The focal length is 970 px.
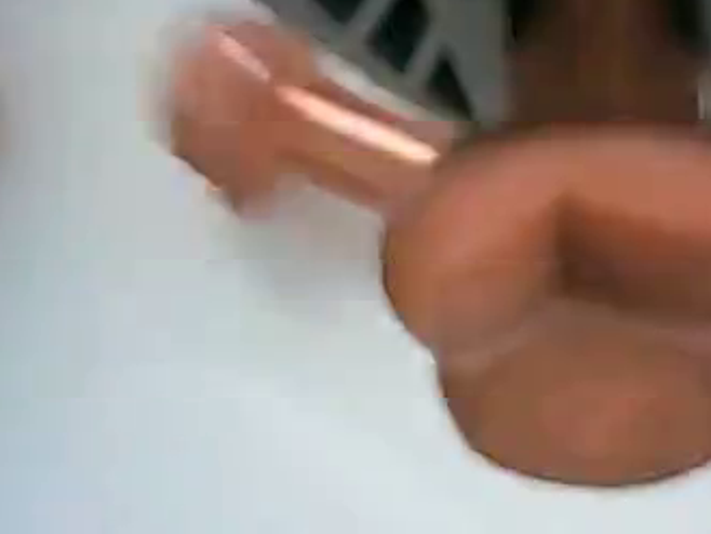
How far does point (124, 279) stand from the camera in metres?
0.223

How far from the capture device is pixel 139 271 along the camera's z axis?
0.731 feet

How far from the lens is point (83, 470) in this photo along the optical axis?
0.225m

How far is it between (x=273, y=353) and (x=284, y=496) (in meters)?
0.034

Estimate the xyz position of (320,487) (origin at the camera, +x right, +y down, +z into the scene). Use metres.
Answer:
(-0.008, 0.052, 0.229)

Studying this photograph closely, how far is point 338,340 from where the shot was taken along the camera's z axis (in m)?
0.227

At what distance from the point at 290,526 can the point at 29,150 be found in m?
0.105

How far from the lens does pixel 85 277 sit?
222 mm

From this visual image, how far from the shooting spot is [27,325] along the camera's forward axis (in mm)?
222

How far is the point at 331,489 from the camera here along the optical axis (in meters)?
0.229

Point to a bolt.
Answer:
[601, 305]

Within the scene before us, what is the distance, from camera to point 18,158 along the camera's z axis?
22.0 centimetres

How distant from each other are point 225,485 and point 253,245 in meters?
0.057

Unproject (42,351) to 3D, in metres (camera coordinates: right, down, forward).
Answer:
(-0.072, 0.019, 0.222)

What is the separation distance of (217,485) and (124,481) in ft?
0.071
